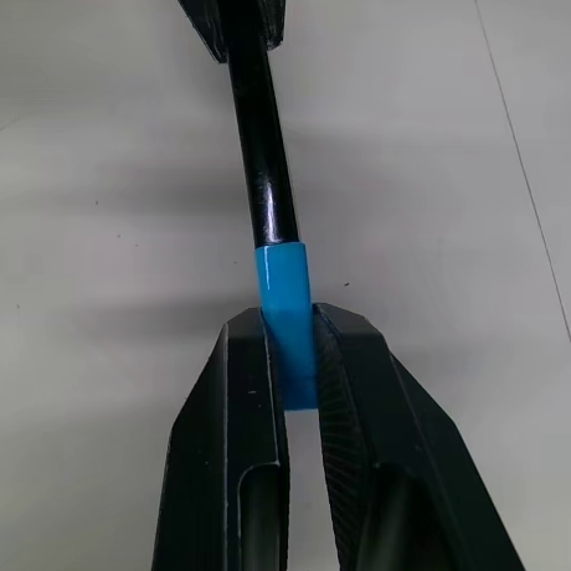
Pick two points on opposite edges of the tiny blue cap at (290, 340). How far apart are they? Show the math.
True size ≈ 3.2 cm
Edge pixels: (279, 243), (298, 409)
Size in the image = √((298 − 279)² + (409 − 243)²) = 167 px
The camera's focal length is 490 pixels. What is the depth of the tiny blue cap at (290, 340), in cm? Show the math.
Distance from the camera = focal length × true size / size in the image = 490 × 3.2 / 167 = 9.4 cm
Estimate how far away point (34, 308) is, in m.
0.160
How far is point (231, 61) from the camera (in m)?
0.108
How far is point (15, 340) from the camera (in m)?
0.155
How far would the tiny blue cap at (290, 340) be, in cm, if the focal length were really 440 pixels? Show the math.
Distance from the camera = focal length × true size / size in the image = 440 × 3.2 / 167 = 8.4 cm
